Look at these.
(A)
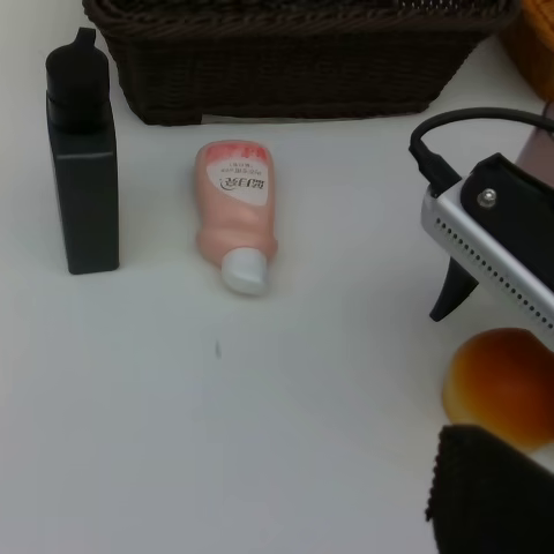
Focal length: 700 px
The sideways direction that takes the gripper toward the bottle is left.
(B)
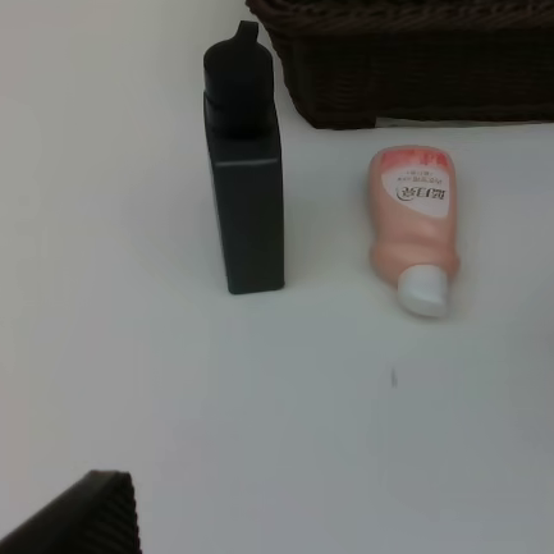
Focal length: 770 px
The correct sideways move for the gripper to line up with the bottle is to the right.
